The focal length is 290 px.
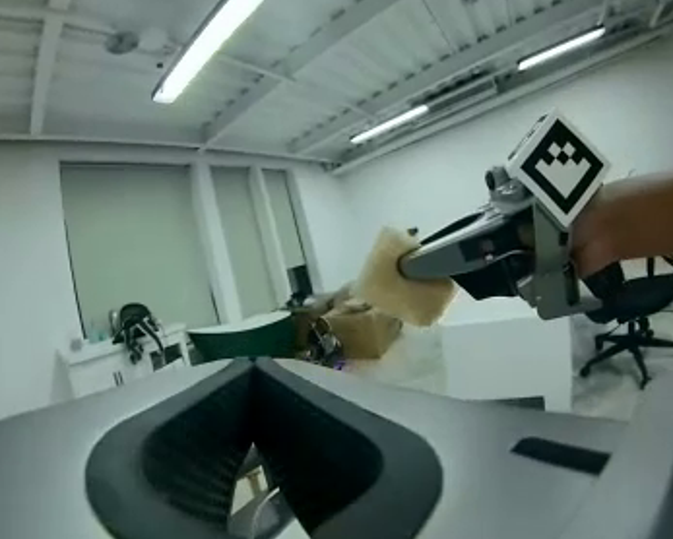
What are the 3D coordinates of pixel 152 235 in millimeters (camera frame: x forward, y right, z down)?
(2650, -1922, -309)

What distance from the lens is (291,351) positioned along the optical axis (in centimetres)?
331.2

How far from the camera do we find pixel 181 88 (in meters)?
1.61

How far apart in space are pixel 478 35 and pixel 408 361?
11.257 feet

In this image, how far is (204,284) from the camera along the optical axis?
10.397ft

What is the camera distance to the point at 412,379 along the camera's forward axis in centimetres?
251.0

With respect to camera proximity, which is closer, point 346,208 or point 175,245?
point 175,245

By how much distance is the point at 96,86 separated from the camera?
148.0 centimetres

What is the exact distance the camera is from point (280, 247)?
4134 mm

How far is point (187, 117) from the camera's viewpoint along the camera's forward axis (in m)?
2.54

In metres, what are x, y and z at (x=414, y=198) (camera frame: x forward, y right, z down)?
(4.905, 1.325, -1.142)

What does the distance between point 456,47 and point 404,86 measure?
0.79 meters

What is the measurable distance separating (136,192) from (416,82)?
11.735 feet

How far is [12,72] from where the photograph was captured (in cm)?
88.4

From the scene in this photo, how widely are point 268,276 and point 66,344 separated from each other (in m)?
2.63

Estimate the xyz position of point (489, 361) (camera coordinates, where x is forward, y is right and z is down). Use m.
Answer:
(1.776, 0.931, 0.564)

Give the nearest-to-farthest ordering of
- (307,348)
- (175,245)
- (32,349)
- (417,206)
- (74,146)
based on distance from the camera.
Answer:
(32,349)
(74,146)
(175,245)
(307,348)
(417,206)

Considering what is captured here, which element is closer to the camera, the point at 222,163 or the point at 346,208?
the point at 222,163

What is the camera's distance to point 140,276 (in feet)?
8.22

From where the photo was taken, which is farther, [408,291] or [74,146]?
[74,146]

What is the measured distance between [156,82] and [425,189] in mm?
4184

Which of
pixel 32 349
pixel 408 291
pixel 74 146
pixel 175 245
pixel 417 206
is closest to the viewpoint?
pixel 408 291

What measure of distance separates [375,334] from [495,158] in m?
3.24
